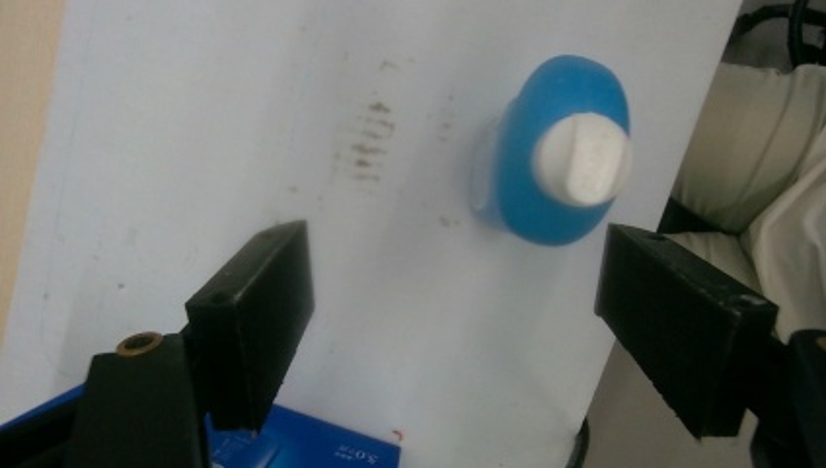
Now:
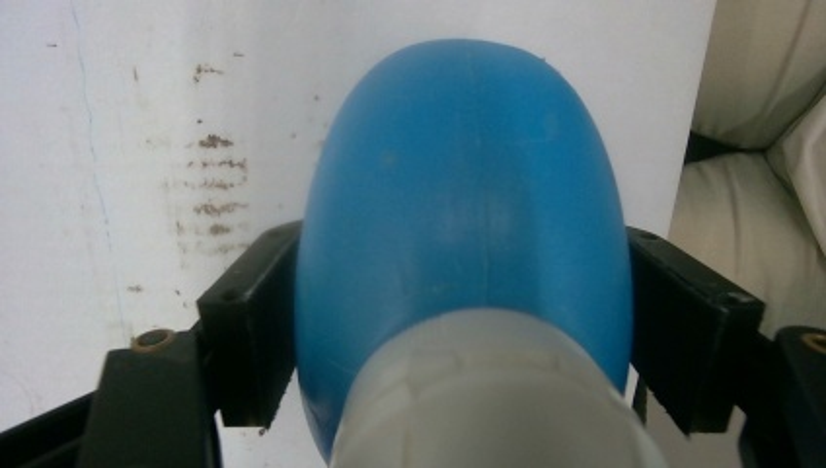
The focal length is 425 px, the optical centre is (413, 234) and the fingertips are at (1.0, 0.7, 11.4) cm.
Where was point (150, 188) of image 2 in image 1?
[328, 126]
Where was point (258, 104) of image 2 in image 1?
[414, 92]
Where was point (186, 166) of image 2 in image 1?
[356, 118]
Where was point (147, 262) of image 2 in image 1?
[307, 173]
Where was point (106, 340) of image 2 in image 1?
[258, 219]
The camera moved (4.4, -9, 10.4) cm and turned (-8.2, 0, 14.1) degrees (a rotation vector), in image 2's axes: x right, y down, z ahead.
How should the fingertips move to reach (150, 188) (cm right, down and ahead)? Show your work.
In image 1: (328, 126)
Lens distortion: small
Corrected for the turn = (328, 126) rotated by (8.2, 0, -14.1) degrees = (292, 85)
Disparity in x = 292 − 150 = 142 px
Pixels from centre = 292 − 413 = -121 px
Depth = (focal length × move right − pixels from centre × move ahead) ÷ disparity = (425 × 4.4 − (-121) × 10.4) ÷ 142 = (1870 − (-1258.4)) ÷ 142 = 3128.4 ÷ 142 = 22.0 cm
Right of the camera = (x − centre x) × depth ÷ focal length = (150 − 413) × 22.0 ÷ 425 = -13.6 cm
Down from the camera = (y − centre y) × depth ÷ focal length = (188 − 234) × 22.0 ÷ 425 = -2.4 cm
From the fingertips = (right, down, depth) − fingertips = (-13.6, -2.4, 22.0) − (1.0, 0.7, 11.4) = (-14.6, -3.1, 10.6) cm
Between the fingers? no
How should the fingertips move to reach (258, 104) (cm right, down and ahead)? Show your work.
In image 1: (414, 92)
Lens distortion: small
Corrected for the turn = (414, 92) rotated by (8.2, 0, -14.1) degrees = (370, 26)
Disparity in x = 370 − 258 = 112 px
Pixels from centre = 370 − 413 = -43 px
Depth = (focal length × move right − pixels from centre × move ahead) ÷ disparity = (425 × 4.4 − (-43) × 10.4) ÷ 112 = (1870 − (-447.2)) ÷ 112 = 2317.2 ÷ 112 = 20.7 cm
Right of the camera = (x − centre x) × depth ÷ focal length = (258 − 413) × 20.7 ÷ 425 = -7.5 cm
Down from the camera = (y − centre y) × depth ÷ focal length = (104 − 234) × 20.7 ÷ 425 = -6.3 cm
From the fingertips = (right, down, depth) − fingertips = (-7.5, -6.3, 20.7) − (1.0, 0.7, 11.4) = (-8.5, -7.0, 9.3) cm
Between the fingers? no
